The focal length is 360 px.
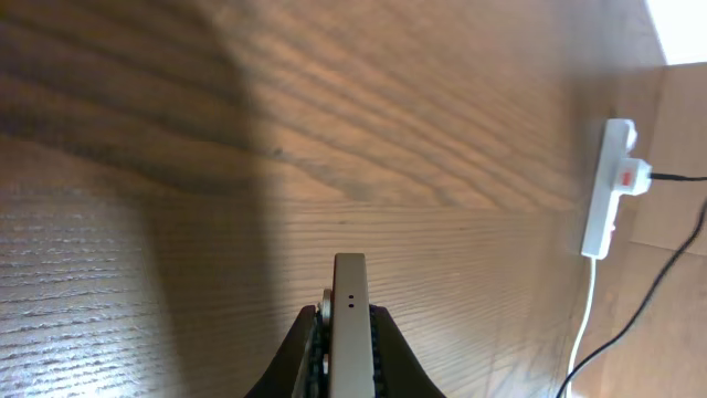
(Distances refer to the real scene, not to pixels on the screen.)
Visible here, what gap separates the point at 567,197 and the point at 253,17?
0.443 metres

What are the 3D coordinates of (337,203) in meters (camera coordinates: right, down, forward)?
(-0.010, 0.002, 0.185)

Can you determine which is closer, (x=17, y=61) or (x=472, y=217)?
(x=17, y=61)

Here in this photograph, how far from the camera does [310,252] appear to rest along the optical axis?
0.178 meters

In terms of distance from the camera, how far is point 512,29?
0.286 m

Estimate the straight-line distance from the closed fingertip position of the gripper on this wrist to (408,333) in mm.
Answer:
169

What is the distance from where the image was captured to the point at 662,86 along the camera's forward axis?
794 mm

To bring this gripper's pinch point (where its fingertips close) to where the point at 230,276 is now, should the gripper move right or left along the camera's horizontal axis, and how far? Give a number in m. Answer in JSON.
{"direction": "left", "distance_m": 0.052}

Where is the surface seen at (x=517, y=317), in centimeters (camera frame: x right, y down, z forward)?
(17.9, 13.2, 39.6)

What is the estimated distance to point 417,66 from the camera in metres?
0.212

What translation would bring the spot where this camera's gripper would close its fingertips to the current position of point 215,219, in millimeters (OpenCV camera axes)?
(-55, -26, 46)

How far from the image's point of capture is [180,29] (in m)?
0.122

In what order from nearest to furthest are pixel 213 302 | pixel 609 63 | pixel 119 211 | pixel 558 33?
pixel 119 211 < pixel 213 302 < pixel 558 33 < pixel 609 63

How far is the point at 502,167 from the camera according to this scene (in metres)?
0.310

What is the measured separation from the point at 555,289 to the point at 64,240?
1.722ft

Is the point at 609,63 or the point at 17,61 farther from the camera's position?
the point at 609,63

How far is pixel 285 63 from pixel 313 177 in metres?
0.052

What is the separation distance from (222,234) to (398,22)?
144 millimetres

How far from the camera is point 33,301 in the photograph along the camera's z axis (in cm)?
10.7

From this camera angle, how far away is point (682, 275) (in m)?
0.763

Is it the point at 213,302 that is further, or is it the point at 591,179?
the point at 591,179

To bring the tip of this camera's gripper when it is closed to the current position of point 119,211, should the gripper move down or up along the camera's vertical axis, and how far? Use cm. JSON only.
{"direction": "up", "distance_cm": 3.0}

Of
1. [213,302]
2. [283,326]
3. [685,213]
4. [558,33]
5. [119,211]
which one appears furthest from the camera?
[685,213]

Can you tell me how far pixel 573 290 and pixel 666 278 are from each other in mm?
418

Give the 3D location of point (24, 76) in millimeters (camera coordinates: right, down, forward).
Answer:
(-91, -34, 98)

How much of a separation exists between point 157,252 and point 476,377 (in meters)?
0.325

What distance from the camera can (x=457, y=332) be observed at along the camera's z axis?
0.990ft
